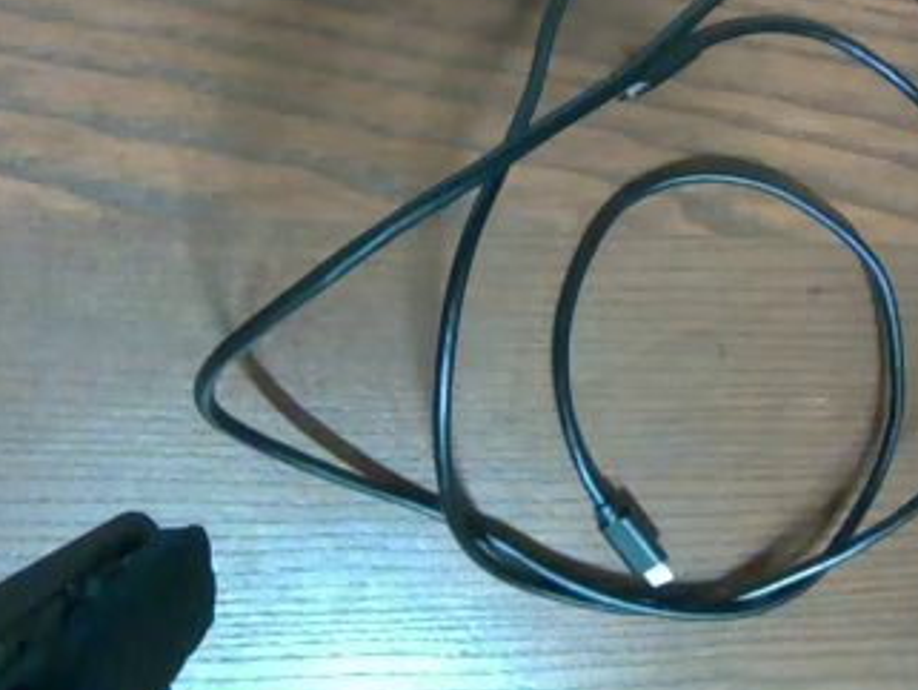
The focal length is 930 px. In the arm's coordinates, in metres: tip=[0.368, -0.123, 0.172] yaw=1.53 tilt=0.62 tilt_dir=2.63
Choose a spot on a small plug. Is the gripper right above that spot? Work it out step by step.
Small plug: at (624, 525)
Spot straight below the gripper: (388, 411)
Error right in the picture ≈ 0.070 m
Error up in the picture ≈ -0.035 m
Picture right, in the arm's axes = (cos(yaw), sin(yaw)) = (cos(1.53), sin(1.53)) = (0.041, 0.999)
Picture up, in the arm's axes = (-sin(yaw), cos(yaw)) = (-0.999, 0.041)
Move = error right × picture right + error up × picture up = 0.070 × (0.041, 0.999) + (-0.035) × (-0.999, 0.041) = (0.038, 0.068) m
Target = tip + move = (0.368, -0.123) + (0.038, 0.068) = (0.406, -0.055) m
Distance to move = √(0.038² + 0.068²) = 0.078 m
Lined up (within 0.02 m)? 0.078 ≥ 0.02, so no
